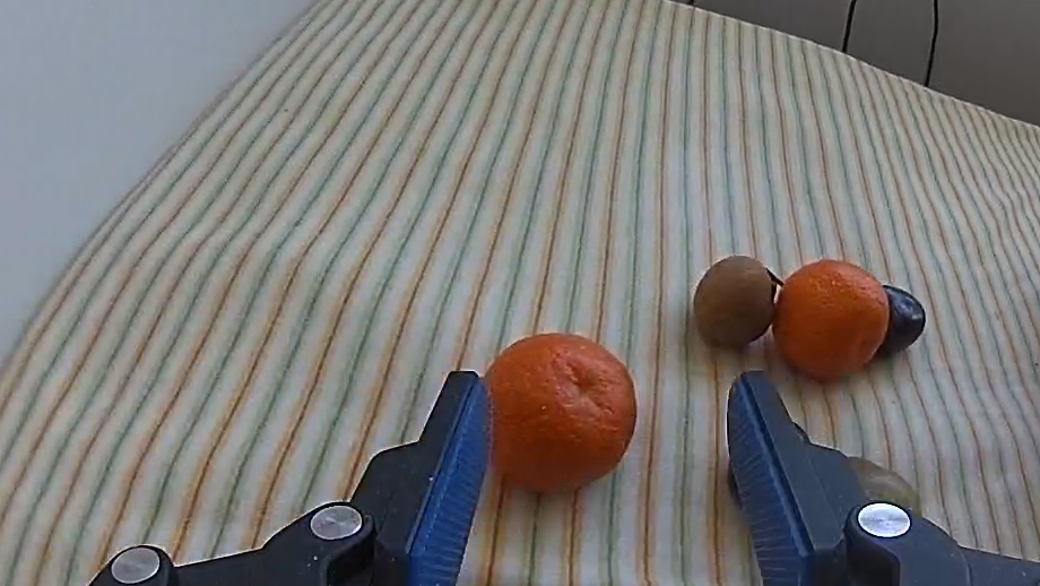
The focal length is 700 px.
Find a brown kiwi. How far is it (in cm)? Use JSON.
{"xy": [734, 302], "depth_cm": 20.5}
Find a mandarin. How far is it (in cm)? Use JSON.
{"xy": [562, 412], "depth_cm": 15.1}
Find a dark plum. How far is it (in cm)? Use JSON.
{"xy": [901, 321], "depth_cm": 21.7}
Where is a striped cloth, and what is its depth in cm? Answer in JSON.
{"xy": [511, 138], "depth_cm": 26.8}
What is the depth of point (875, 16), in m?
0.518
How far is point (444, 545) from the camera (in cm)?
8.3
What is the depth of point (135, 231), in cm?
18.9
